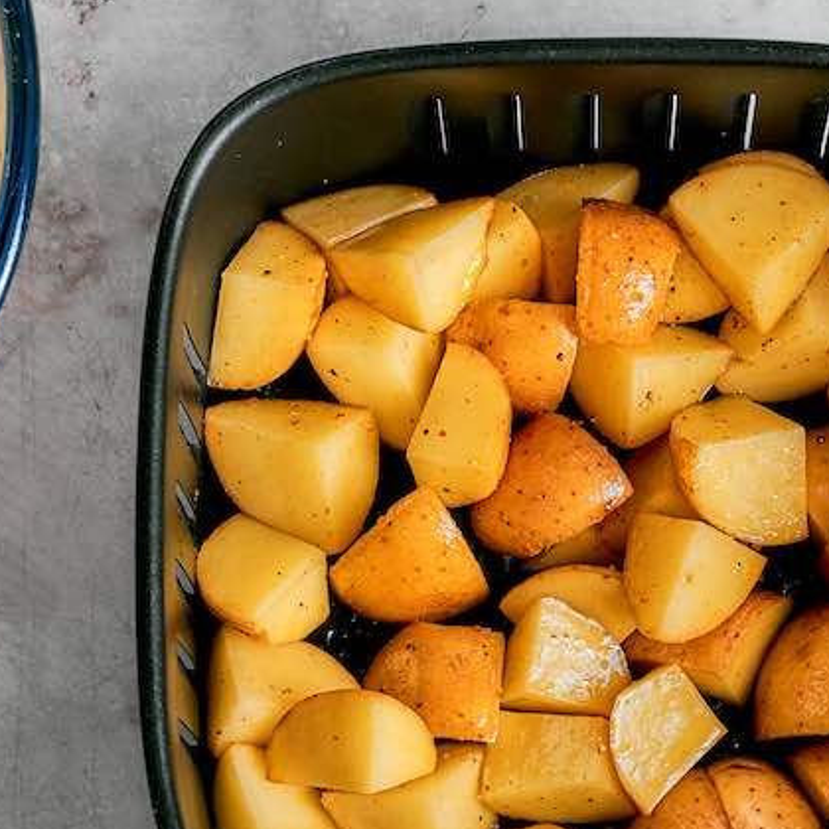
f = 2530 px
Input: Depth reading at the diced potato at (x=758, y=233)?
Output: About 23.2 inches
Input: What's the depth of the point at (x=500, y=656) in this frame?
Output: About 23.4 inches
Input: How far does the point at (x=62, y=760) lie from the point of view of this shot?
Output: About 25.3 inches
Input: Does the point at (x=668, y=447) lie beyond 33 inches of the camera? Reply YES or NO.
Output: NO
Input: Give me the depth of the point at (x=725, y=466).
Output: About 23.5 inches
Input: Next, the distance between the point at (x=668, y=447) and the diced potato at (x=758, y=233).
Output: About 2.2 inches
